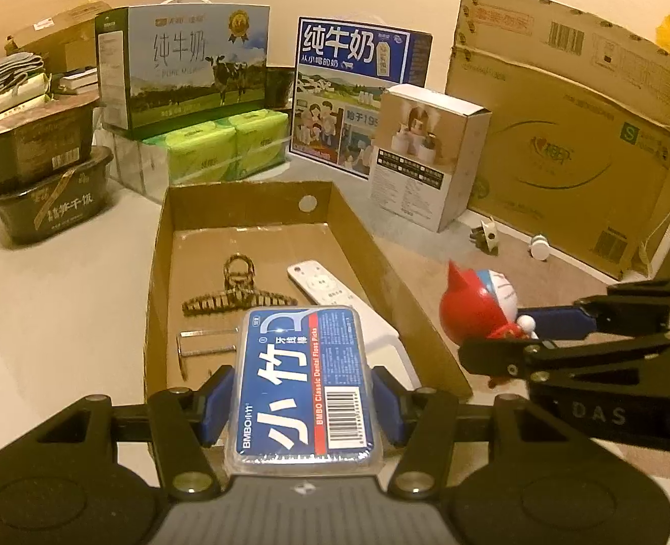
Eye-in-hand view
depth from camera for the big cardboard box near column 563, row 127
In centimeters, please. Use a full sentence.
The depth of the big cardboard box near column 563, row 127 is 47.1 centimeters.
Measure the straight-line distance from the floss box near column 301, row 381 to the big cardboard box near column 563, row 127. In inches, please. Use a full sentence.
The distance of the floss box near column 301, row 381 from the big cardboard box near column 563, row 127 is about 22.1 inches.
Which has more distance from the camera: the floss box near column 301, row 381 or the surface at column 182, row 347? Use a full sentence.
Measured from the camera, the farther of the surface at column 182, row 347 and the floss box near column 301, row 381 is the surface at column 182, row 347.
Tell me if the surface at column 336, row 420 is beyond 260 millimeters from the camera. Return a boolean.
false
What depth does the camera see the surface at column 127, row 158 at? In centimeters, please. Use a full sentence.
In camera coordinates, the surface at column 127, row 158 has a depth of 49.6 centimeters.
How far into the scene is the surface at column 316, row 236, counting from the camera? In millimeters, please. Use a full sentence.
Seen from the camera, the surface at column 316, row 236 lies at a depth of 478 millimeters.
